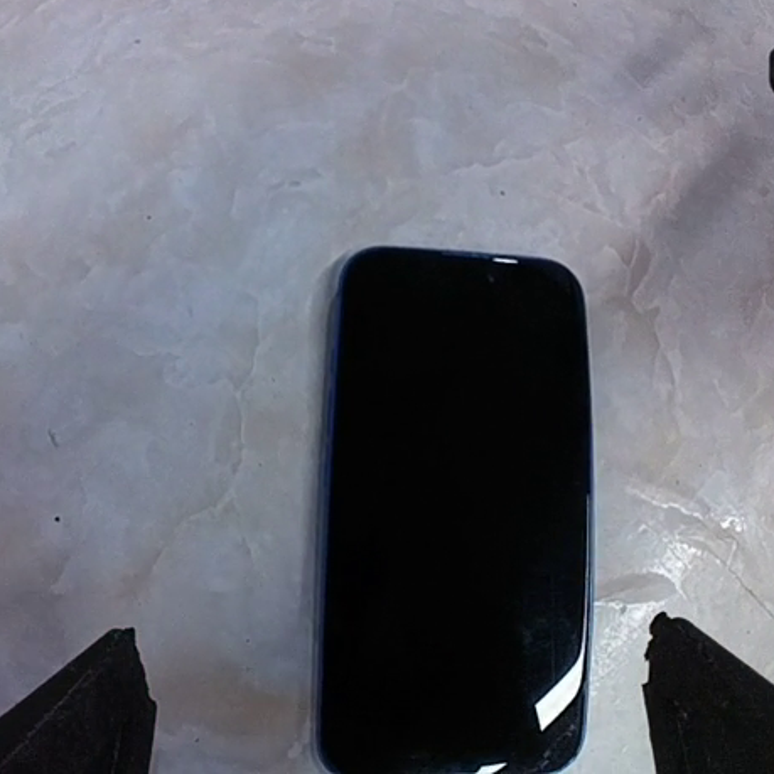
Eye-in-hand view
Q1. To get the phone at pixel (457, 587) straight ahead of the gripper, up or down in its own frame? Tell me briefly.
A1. Move the gripper down.

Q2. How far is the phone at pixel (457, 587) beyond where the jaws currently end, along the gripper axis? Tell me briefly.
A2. Close to 1.7 inches.

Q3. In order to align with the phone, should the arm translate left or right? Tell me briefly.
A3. The phone? right.

